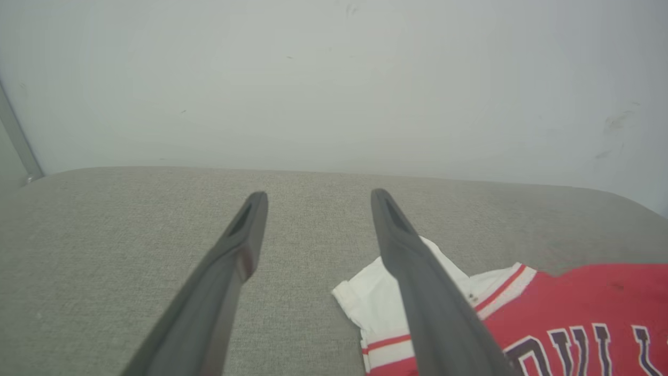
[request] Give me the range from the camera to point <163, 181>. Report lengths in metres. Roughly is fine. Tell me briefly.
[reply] The camera is separated from point <163, 181> by 0.36 m.
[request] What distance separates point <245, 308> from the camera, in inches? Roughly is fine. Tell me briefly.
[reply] In camera coordinates, point <245, 308> has a depth of 8 in.
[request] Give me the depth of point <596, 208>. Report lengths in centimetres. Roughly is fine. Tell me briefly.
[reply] Along the camera's viewing axis, point <596, 208> is 44 cm out.
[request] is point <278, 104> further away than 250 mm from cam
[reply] yes
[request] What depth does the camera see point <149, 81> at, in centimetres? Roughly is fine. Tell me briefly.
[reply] From where the picture was taken, point <149, 81> is about 48 cm away.
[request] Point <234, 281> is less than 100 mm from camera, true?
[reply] yes
